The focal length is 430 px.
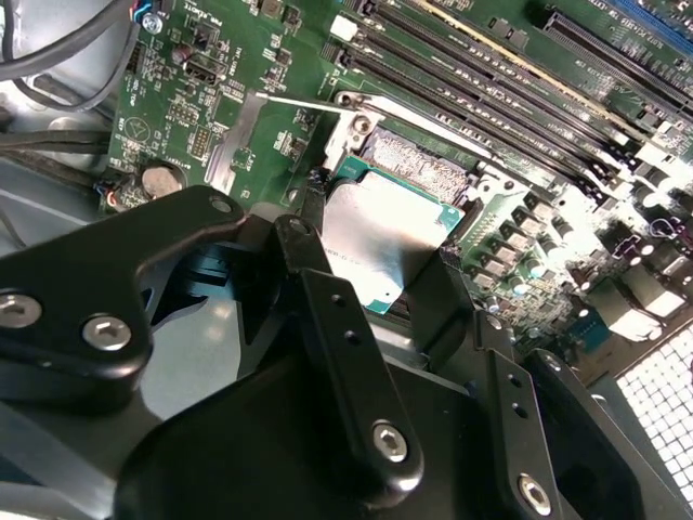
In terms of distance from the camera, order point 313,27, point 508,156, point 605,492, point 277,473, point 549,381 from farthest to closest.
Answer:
point 508,156 > point 313,27 > point 549,381 > point 605,492 > point 277,473

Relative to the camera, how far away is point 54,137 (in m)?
0.22

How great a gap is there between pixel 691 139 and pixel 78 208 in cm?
31.8

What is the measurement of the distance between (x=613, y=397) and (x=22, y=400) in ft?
0.93

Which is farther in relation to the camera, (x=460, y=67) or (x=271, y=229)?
(x=460, y=67)

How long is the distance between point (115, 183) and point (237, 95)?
0.08 meters

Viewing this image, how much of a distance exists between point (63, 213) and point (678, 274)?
0.34 m

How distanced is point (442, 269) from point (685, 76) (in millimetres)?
150

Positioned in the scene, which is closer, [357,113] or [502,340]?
[502,340]

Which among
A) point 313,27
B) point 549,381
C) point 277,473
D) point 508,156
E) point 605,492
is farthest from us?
point 508,156

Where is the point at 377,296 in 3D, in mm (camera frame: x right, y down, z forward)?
(12, 14, 161)

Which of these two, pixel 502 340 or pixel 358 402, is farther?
pixel 502 340

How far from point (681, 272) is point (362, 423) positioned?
24.3cm

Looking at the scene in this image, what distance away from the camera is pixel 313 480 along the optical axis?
6.2cm

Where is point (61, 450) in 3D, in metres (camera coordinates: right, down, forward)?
(-0.038, 0.026, 0.056)

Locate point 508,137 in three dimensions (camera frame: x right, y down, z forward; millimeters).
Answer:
(78, -57, 203)

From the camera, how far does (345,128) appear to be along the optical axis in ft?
0.65

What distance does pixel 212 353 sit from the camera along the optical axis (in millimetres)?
210

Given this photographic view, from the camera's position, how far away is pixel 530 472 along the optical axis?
0.07 metres

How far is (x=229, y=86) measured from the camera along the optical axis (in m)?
0.20

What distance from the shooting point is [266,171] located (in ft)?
0.72

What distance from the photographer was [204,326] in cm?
22.0

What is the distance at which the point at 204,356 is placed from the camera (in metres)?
0.21
